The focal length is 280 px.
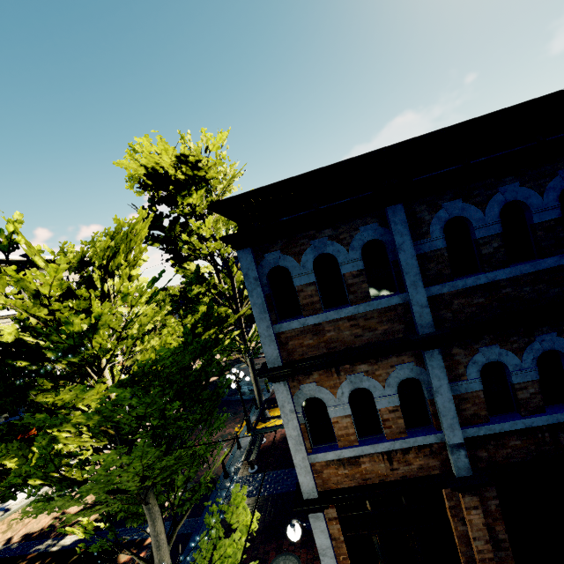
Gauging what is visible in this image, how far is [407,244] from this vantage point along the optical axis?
525 centimetres

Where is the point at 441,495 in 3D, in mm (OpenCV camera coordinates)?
(3252, 4346, 5734)

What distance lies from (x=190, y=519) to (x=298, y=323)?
10447mm

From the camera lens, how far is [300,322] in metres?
5.70

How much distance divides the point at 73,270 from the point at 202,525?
10309 mm

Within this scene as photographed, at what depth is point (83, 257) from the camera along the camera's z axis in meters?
5.54

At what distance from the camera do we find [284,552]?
8453 mm

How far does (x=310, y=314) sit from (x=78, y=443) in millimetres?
4947

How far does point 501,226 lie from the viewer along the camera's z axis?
5312 millimetres

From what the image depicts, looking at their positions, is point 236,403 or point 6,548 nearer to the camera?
point 6,548

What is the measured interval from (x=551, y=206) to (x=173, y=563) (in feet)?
46.0

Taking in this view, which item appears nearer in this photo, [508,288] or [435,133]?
[435,133]

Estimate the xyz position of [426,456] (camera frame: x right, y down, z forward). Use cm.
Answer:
(288, 347, 559)

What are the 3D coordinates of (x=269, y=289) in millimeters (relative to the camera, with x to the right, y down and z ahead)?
(-265, 156, 5855)

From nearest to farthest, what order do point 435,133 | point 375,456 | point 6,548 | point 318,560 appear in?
point 435,133
point 375,456
point 318,560
point 6,548

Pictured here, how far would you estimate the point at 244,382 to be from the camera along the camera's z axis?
80.0ft

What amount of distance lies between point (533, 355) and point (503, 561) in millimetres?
4135

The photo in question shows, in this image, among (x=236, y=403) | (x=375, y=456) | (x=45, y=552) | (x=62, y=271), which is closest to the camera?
(x=62, y=271)

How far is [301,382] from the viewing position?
586cm

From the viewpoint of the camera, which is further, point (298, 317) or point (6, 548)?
point (6, 548)

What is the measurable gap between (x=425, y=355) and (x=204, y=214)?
12663mm

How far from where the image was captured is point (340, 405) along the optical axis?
5.72m

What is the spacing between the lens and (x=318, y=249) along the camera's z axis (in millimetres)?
5609
